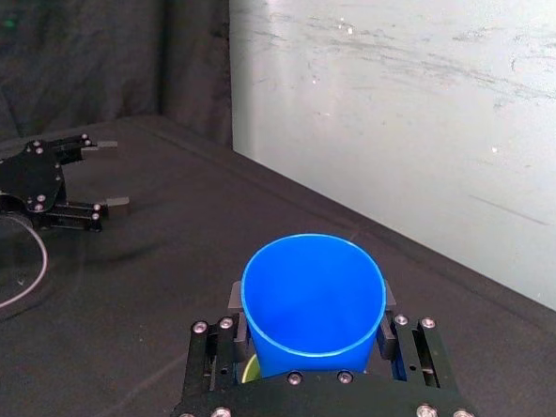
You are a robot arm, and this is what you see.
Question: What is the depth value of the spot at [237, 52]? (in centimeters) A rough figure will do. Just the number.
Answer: 98

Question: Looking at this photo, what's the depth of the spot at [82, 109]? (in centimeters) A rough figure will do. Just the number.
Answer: 73

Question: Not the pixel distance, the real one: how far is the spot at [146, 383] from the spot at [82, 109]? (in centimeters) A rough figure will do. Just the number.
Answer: 63

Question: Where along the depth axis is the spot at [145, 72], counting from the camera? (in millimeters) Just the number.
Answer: 775

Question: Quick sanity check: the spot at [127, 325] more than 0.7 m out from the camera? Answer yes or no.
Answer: no

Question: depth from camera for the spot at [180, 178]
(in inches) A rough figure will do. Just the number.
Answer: 22

